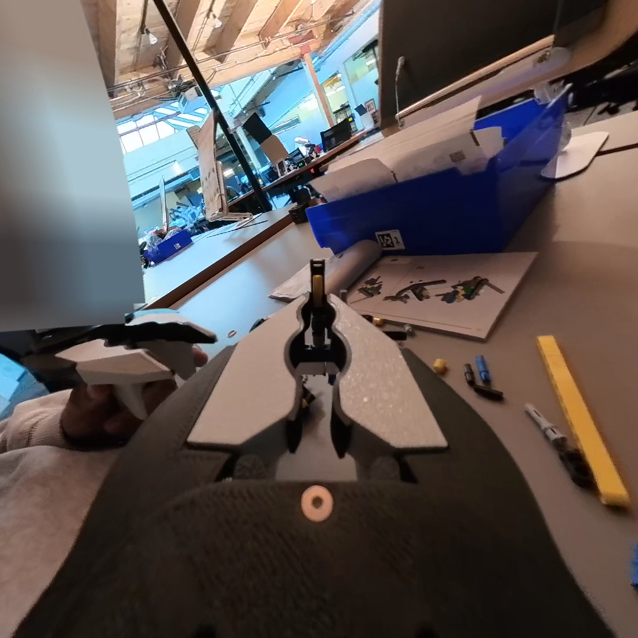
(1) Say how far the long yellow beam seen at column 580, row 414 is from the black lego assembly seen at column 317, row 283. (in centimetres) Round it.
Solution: Roughly 15 cm.
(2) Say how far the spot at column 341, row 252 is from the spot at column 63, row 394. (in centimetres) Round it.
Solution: Roughly 41 cm.
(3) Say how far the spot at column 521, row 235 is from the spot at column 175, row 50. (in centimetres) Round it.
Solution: Roughly 684 cm.
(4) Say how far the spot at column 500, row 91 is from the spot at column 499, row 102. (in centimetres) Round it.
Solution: Roughly 2 cm.
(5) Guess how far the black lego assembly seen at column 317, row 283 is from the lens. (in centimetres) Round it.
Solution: It's 14 cm away.
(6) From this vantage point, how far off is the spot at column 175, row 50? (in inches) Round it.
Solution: I'd estimate 182 in.
